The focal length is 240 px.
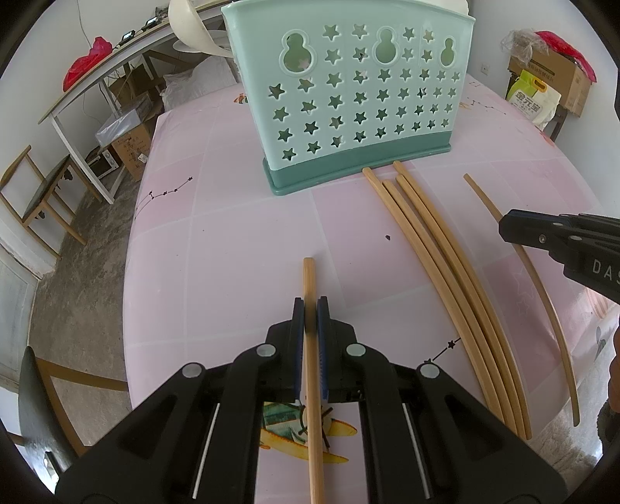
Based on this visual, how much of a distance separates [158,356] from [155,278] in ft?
0.198

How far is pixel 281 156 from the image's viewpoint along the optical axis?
0.519 ft

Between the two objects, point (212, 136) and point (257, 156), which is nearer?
point (257, 156)

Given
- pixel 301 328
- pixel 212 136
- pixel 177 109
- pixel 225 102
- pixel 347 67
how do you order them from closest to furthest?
pixel 301 328 < pixel 347 67 < pixel 212 136 < pixel 225 102 < pixel 177 109

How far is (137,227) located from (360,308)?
21.2 centimetres

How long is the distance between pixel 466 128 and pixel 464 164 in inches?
3.63

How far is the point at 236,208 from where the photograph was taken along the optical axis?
0.180 metres

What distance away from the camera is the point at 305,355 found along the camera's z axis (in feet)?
0.382

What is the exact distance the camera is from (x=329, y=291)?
0.137 metres

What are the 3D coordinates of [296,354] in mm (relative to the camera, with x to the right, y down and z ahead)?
(-5, 37, 75)

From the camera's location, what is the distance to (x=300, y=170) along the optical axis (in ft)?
0.565

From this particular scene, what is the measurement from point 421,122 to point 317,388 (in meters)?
0.207

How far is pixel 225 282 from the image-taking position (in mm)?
146

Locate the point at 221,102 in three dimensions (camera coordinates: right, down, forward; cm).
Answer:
(-15.0, -24.1, 32.6)

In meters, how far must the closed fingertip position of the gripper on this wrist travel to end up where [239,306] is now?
0.044

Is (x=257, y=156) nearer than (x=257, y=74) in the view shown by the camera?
No

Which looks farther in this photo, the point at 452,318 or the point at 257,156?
the point at 257,156

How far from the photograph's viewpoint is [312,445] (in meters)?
0.087

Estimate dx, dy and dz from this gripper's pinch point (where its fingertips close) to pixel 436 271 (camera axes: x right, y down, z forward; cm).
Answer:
(7.7, -2.0, 0.1)

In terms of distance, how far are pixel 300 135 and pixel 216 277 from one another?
0.110 meters

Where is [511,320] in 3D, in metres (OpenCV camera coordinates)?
(0.130, 0.048, 0.109)

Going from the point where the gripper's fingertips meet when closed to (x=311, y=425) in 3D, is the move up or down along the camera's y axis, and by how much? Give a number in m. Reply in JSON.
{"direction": "down", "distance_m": 0.053}

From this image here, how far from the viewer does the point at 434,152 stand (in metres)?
0.196

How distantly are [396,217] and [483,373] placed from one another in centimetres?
11.8

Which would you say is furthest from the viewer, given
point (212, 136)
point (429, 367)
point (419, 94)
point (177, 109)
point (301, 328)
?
point (177, 109)

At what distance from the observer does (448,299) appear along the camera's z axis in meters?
0.121

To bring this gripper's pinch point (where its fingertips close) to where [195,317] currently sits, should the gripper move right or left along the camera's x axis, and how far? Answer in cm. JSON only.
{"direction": "left", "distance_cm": 7.4}
